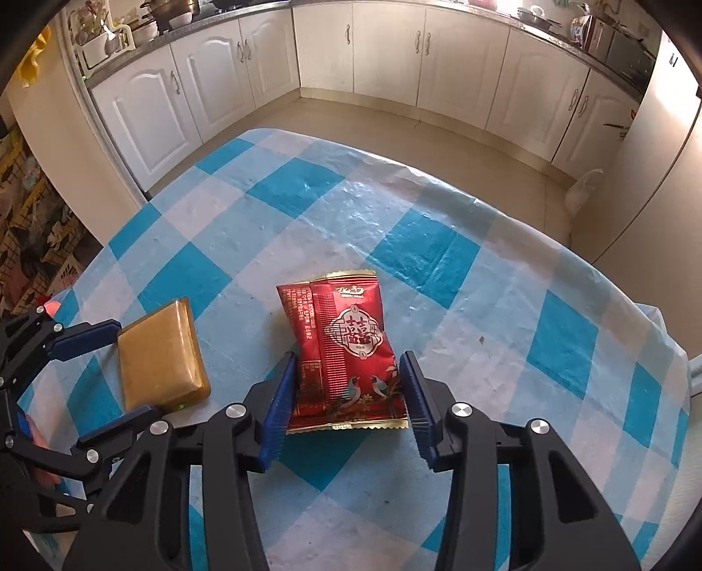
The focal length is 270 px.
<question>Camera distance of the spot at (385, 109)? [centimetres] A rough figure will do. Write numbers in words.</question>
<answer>one hundred thirty-five centimetres</answer>
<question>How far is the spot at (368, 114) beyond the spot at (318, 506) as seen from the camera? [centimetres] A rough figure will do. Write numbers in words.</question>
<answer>one hundred twenty-five centimetres</answer>
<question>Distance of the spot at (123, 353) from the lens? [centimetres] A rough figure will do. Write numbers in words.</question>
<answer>eleven centimetres</answer>
